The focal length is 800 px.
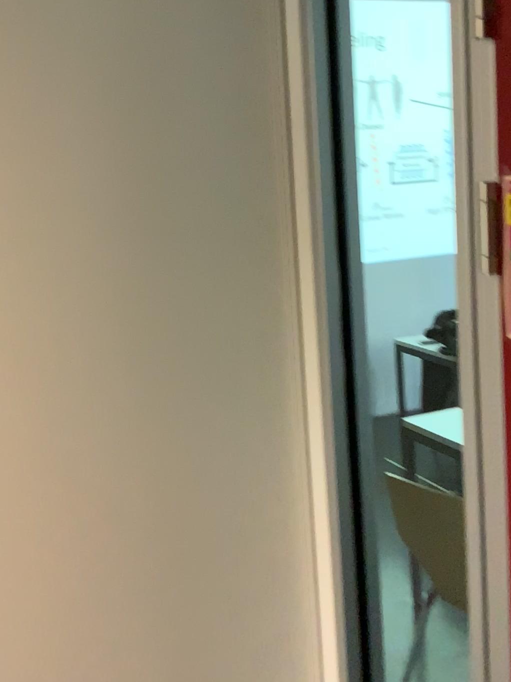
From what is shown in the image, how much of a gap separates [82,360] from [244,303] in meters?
0.33

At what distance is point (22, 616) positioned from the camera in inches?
58.0

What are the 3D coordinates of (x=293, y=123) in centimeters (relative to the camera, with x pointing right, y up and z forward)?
(7, 42, 151)

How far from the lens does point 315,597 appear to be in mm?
1716

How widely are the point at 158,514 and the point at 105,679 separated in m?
0.32

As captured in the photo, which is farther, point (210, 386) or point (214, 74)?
point (210, 386)

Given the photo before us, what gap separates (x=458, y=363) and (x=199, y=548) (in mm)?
700

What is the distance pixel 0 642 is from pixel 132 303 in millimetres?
645

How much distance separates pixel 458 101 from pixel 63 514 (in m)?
0.98

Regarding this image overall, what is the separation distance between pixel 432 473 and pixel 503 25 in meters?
1.01

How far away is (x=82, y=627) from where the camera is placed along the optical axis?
152 cm

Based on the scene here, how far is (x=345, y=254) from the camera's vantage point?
1.52 meters

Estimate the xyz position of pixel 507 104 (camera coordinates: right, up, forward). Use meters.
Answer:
(0.32, 0.30, 0.98)

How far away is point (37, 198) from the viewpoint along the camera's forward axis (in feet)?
4.49

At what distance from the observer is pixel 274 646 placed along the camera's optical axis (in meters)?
1.69

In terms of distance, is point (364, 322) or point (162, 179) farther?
point (364, 322)

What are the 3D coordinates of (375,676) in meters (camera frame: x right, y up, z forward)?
(0.25, -0.69, 1.70)

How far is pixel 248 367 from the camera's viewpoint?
1.58 m

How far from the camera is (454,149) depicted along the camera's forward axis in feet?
3.56

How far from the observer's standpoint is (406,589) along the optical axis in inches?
68.8
